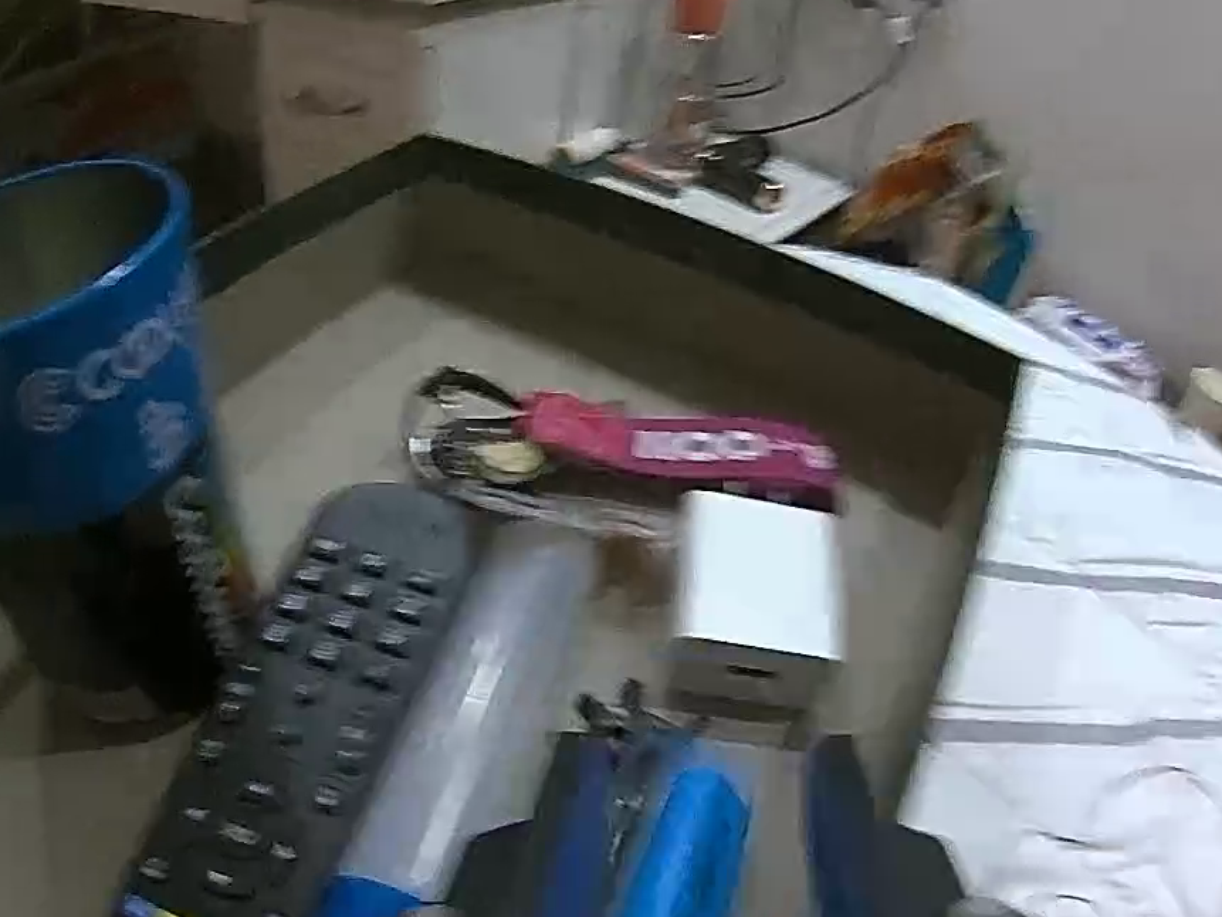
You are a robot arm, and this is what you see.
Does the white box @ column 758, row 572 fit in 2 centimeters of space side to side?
No.
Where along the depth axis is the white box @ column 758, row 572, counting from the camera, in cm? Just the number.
21.4
